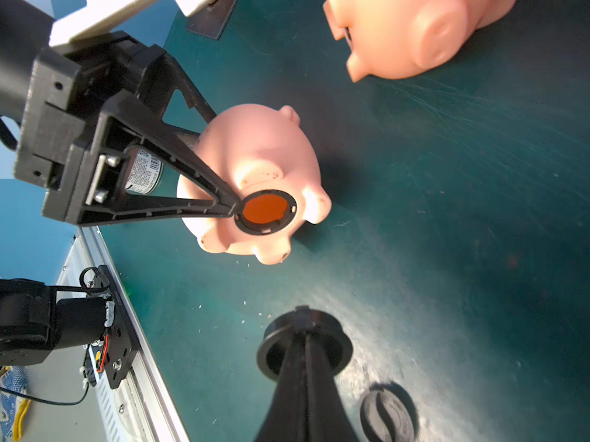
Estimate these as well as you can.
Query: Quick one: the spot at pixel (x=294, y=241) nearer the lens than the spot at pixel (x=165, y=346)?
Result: yep
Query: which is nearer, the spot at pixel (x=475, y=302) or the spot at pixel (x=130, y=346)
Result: spot at pixel (x=475, y=302)
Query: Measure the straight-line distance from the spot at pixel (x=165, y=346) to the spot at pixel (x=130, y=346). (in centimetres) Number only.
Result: 6.8
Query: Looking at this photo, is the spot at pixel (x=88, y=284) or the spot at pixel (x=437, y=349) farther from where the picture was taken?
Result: spot at pixel (x=88, y=284)
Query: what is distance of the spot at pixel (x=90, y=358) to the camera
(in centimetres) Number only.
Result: 42.3
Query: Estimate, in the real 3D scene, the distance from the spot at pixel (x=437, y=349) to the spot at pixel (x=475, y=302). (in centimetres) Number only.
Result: 3.6
